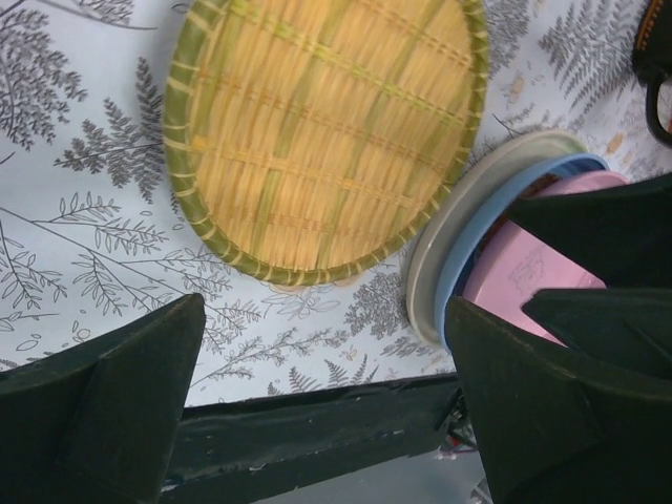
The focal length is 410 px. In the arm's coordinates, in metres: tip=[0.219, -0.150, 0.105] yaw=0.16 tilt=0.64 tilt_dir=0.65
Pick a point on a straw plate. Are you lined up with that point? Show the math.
Straw plate: pixel (322, 118)
Spot straight below the gripper: (243, 221)
Offset right in the image ≈ 0.049 m
Offset up in the image ≈ 0.041 m
Image right, in the arm's axes = (cos(yaw), sin(yaw)) = (cos(0.16), sin(0.16)) = (0.987, 0.159)
Image up, in the arm's axes = (-sin(yaw), cos(yaw)) = (-0.159, 0.987)
Move = offset right * image right + offset up * image up = 0.049 * (0.987, 0.159) + 0.041 * (-0.159, 0.987) = (0.042, 0.048) m
New position = tip + move = (0.219, -0.150) + (0.042, 0.048) = (0.261, -0.102) m
Distance to move = sqrt(0.042^2 + 0.048^2) = 0.064 m
Lined up (within 0.02 m)? 0.064 >= 0.02, so no
